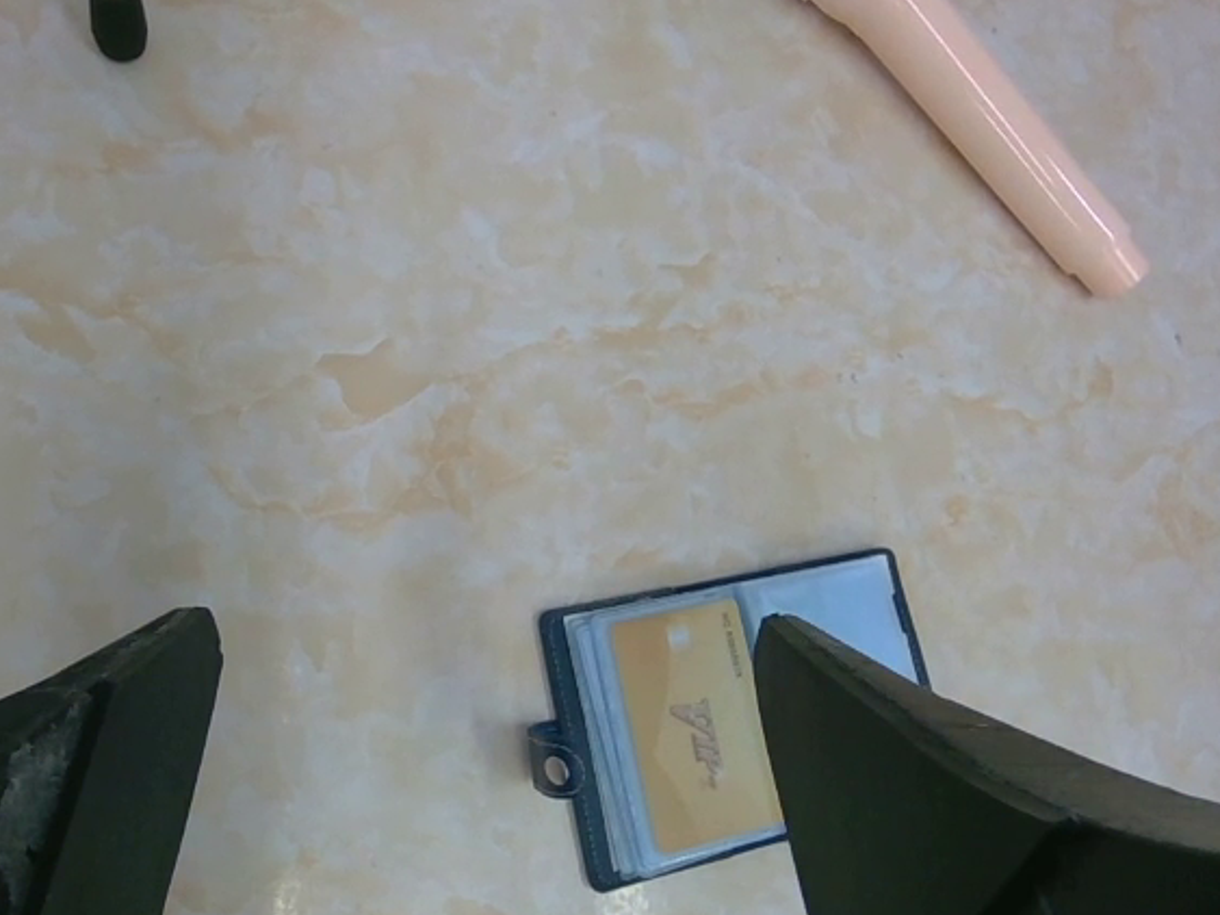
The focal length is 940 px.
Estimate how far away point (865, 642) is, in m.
0.371
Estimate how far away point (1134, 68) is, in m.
0.487
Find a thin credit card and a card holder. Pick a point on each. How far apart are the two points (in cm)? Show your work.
Thin credit card: at (683, 649), depth ≈ 35.4 cm
Card holder: at (844, 593), depth ≈ 37.4 cm
Offset in the image plane ≈ 7.1 cm
Depth offset = 37.4 - 35.4 = 2.0 cm
Distance = sqrt(offset in the image plane^2 + depth offset^2) = sqrt(7.1^2 + 2.0^2) = 7.4 cm
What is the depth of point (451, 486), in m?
0.355
